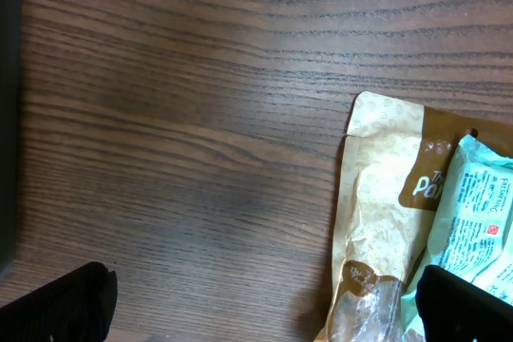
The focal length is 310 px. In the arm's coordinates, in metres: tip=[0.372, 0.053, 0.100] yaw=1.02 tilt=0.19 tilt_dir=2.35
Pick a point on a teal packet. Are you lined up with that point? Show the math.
Teal packet: at (503, 228)
Going straight down, the gripper lands at: (249, 179)
Offset right in the picture ≈ 0.144 m
Offset up in the picture ≈ -0.018 m
Picture right, in the arm's axes = (cos(yaw), sin(yaw)) = (cos(1.02), sin(1.02)) = (0.523, 0.852)
Picture up, in the arm's axes = (-sin(yaw), cos(yaw)) = (-0.852, 0.523)
Move = offset right · picture right + offset up · picture up = 0.144 · (0.523, 0.852) + (-0.018) · (-0.852, 0.523) = (0.091, 0.113) m
New position = tip + move = (0.372, 0.053) + (0.091, 0.113) = (0.463, 0.166) m
Distance to move = √(0.091² + 0.113²) = 0.145 m
Lined up (within 0.02 m)? 0.145 ≥ 0.02, so no
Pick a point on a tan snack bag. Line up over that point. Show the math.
Tan snack bag: at (386, 218)
Going straight down, the gripper lands at: (249, 179)
Offset right in the picture ≈ 0.084 m
Offset up in the picture ≈ -0.021 m
Picture right, in the arm's axes = (cos(yaw), sin(yaw)) = (cos(1.02), sin(1.02)) = (0.523, 0.852)
Picture up, in the arm's axes = (-sin(yaw), cos(yaw)) = (-0.852, 0.523)
Move = offset right · picture right + offset up · picture up = 0.084 · (0.523, 0.852) + (-0.021) · (-0.852, 0.523) = (0.062, 0.061) m
New position = tip + move = (0.372, 0.053) + (0.062, 0.061) = (0.434, 0.114) m
Distance to move = √(0.062² + 0.061²) = 0.087 m
Lined up before the move (within 0.02 m)? 0.087 ≥ 0.02, so no
